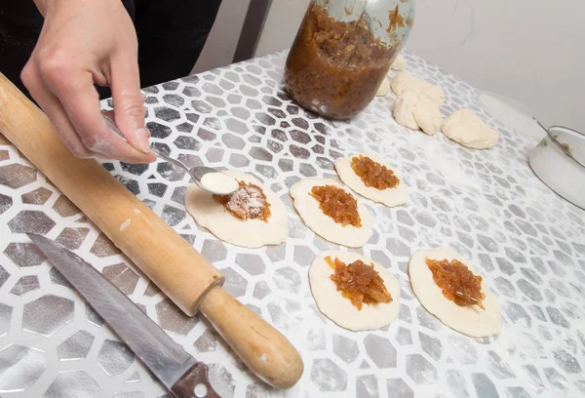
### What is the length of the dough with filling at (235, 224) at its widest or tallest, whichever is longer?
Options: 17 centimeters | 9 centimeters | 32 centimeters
9 centimeters

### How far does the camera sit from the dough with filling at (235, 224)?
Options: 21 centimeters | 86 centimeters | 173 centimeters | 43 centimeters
43 centimeters

